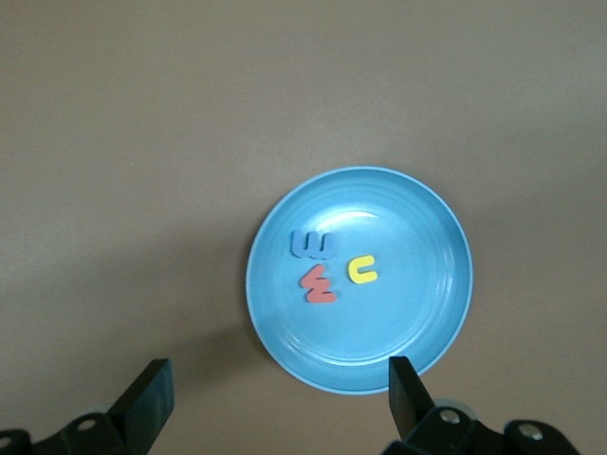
- distance, fingertips to the small blue lower-case letter located at x=308, y=245 (inches): 6.4
- the sky blue plate located at x=332, y=312 left/right of gripper: right
- the sky blue plate located at x=332, y=312 approach depth from fingertips (inches): 6.4
